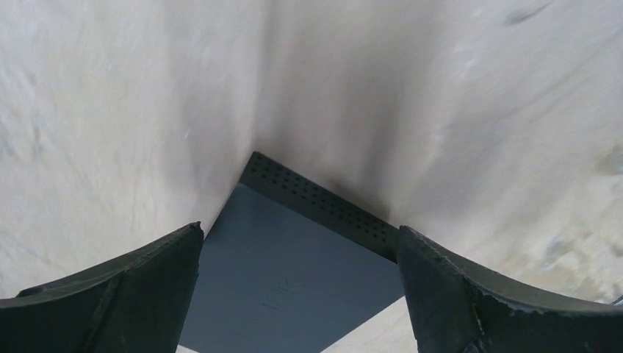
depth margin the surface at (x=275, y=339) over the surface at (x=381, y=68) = 0.087 metres
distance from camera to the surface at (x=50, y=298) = 0.065 metres
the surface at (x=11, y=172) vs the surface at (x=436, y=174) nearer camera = the surface at (x=436, y=174)
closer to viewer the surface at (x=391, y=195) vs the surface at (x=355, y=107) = the surface at (x=355, y=107)
